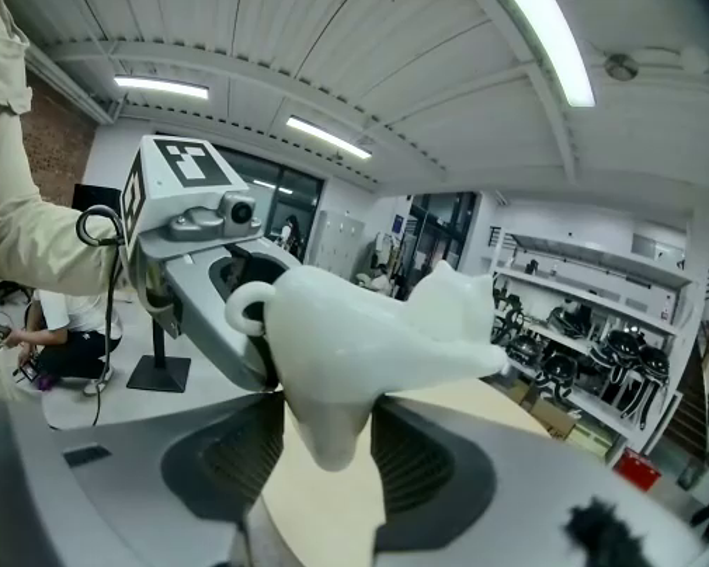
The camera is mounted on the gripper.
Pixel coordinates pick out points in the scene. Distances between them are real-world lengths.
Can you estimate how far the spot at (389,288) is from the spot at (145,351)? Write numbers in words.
Thirteen feet.
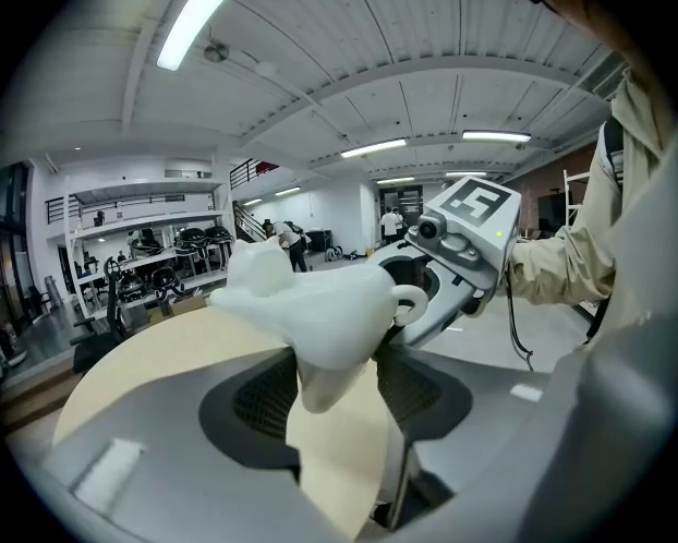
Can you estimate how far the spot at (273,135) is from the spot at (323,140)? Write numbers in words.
Three feet.
